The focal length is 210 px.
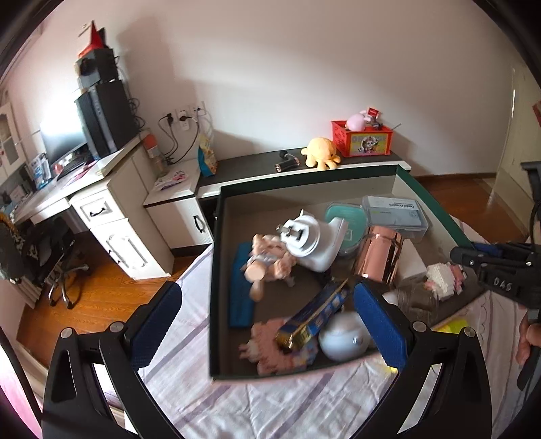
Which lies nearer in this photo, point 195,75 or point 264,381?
point 264,381

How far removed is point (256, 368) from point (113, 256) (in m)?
1.164

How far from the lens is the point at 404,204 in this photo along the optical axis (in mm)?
237

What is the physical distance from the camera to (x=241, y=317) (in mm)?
185

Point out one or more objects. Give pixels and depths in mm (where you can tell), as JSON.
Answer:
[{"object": "shiny copper-coloured cylindrical tin", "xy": [379, 257], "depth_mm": 171}, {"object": "white plug-shaped adapter", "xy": [300, 237], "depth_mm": 175}, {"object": "teal round container", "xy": [345, 216]}, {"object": "white rounded figurine", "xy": [340, 334], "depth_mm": 131}]

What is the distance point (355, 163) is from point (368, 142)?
167mm

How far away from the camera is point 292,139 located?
1191 millimetres

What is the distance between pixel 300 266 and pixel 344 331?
0.337 feet

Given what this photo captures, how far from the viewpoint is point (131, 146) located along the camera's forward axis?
0.846 metres

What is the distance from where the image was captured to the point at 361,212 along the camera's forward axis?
23.2 cm

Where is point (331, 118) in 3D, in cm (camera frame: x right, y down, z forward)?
(39.8, -63.6, 111.2)

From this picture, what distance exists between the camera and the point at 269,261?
0.179 meters

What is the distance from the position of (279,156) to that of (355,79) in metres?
0.697

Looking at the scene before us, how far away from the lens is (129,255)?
94.9 centimetres

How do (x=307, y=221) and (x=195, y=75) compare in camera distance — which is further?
(x=195, y=75)

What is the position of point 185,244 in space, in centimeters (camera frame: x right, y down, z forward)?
(-47.5, 13.1, 115.6)

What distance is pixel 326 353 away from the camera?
0.134 meters

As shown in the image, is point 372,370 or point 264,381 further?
point 372,370
